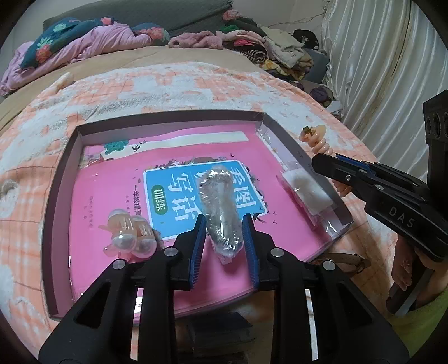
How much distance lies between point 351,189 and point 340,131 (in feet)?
1.32

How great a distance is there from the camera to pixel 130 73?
0.42m

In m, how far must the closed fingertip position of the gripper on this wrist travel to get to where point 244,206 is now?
0.06

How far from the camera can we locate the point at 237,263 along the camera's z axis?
13.4 centimetres

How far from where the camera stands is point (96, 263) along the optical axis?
0.351 ft

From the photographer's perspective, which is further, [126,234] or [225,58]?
[225,58]

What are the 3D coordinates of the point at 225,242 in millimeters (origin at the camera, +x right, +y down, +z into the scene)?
(1, 38, 97)

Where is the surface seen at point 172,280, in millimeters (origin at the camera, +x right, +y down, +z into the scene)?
(-22, 45, 64)

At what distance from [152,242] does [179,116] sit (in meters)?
0.18

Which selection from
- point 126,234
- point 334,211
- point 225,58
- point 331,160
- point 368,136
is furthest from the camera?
point 368,136

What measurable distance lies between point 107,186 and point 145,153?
6.5 centimetres

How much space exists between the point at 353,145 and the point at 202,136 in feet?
1.35

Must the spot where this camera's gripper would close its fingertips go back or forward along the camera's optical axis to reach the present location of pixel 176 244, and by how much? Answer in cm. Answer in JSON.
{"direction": "back", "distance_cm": 4.4}

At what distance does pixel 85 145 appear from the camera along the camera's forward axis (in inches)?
7.26

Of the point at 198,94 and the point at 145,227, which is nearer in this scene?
the point at 145,227

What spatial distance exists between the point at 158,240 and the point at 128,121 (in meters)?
0.16

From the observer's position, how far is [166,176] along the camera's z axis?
0.18m

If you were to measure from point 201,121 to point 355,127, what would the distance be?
1.58m

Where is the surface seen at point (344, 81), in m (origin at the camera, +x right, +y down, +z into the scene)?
(1.213, -0.968, 1.204)

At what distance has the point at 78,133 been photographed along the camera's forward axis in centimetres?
16.5

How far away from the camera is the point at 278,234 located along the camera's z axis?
6.68 inches

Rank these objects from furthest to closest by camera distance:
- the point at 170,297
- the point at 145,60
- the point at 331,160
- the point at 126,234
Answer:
1. the point at 145,60
2. the point at 331,160
3. the point at 126,234
4. the point at 170,297

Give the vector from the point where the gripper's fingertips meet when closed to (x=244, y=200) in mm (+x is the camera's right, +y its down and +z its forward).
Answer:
(23, -10, 59)

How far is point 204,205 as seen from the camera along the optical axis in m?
0.11

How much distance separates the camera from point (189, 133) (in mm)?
243

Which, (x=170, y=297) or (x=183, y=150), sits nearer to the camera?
(x=170, y=297)

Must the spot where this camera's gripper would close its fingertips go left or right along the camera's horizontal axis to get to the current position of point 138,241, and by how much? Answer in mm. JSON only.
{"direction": "left", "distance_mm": 62}
